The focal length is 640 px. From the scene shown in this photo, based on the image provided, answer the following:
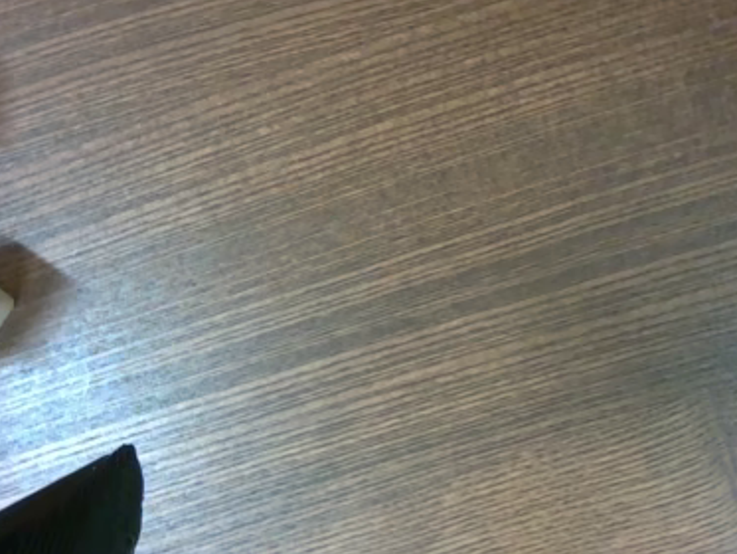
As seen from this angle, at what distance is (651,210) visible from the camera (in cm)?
20.3

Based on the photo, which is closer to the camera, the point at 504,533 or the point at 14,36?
the point at 504,533

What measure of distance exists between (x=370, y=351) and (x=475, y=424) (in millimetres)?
42

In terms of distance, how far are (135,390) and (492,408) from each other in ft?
0.391

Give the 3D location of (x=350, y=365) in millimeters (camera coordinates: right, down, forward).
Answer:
(-5, 29, 216)

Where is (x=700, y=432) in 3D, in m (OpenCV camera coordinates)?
(0.108, 0.051, 0.198)

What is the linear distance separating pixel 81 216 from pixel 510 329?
15.0cm

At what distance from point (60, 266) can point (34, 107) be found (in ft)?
0.184

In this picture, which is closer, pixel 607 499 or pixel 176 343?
pixel 607 499

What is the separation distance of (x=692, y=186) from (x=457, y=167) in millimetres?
79

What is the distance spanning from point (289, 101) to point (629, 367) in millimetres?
145

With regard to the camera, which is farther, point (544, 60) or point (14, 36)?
point (14, 36)

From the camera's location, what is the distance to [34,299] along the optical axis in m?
0.232

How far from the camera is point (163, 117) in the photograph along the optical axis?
22.9 cm

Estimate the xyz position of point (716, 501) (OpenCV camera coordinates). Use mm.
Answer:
(113, 73, 197)

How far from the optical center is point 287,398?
0.219 metres

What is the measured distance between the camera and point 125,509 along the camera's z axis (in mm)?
98

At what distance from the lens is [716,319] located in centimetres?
19.9

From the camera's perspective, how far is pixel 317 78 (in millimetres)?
221

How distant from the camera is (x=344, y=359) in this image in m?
0.216

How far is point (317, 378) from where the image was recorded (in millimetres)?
217
